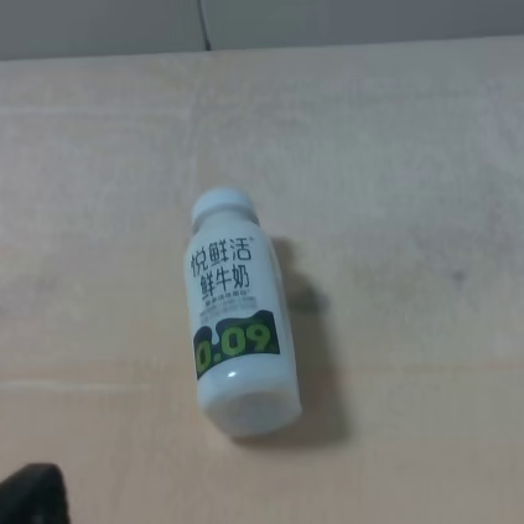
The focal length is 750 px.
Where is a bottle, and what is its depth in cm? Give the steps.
Position in the image: (247, 384)
Edges: (190, 317), (286, 306)
Apparent size = sqrt((286 - 190)^2 + (317 - 306)^2) = 97 px
Actual size: about 5.0 cm
Distance = focal length * actual size / apparent size = 750 * 5.0 / 97 = 38.7 cm
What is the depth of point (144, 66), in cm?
64.0
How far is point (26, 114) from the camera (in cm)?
59.6
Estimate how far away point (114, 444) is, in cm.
40.2
